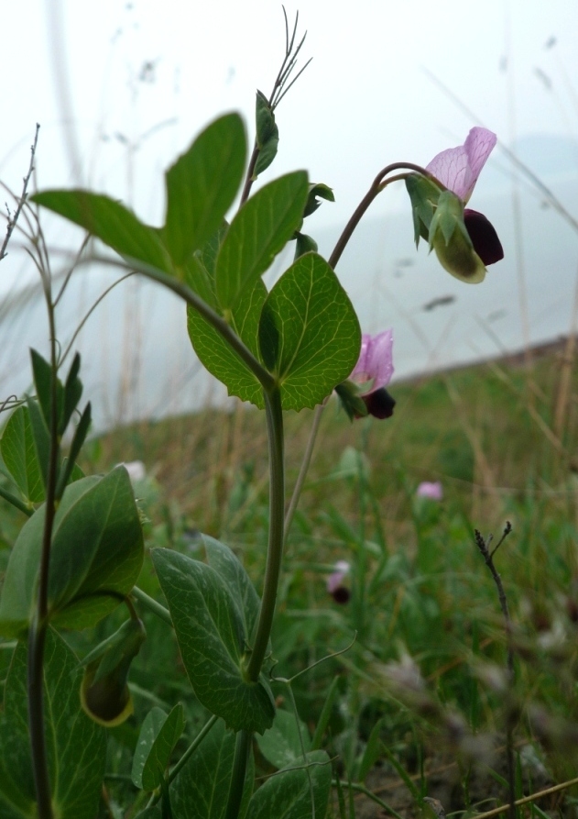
Estimate the camera's range to the plant stem at 334,259.
A. 64 mm
B. 129 mm
C. 260 mm

C.

what's the real distance the green stem at 269,581 to the pink pea flower at 463,186
A. 23 mm
B. 96 mm
C. 47 mm

B.

Guess how far the green leaflet at 212,642 is from the lens.
A. 428 mm
B. 244 mm

B.

Which object lies further away from the lens, the dark purple keel petal at 483,237 or the pointed bud at 111,676?
A. the pointed bud
B. the dark purple keel petal

B.

Work out how far the dark purple keel petal at 483,237 is from the green leaflet at 212,642.
A. 184 mm
B. 104 mm

B.

